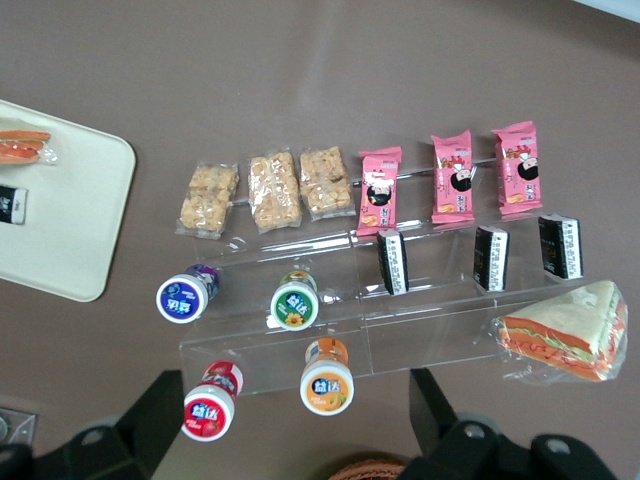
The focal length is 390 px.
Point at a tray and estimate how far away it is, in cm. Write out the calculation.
Pixel: (58, 254)
Endpoints: (30, 286), (70, 122)
Size in the image = √((70 - 30)² + (286 - 122)²) = 169 px
Physical size ≈ 26.6 cm
Distance from the camera = focal length × physical size / size in the image = 390 × 26.6 / 169 = 61.4 cm
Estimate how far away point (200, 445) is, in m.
0.645
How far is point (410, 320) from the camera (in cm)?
61.2
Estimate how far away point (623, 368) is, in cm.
62.9
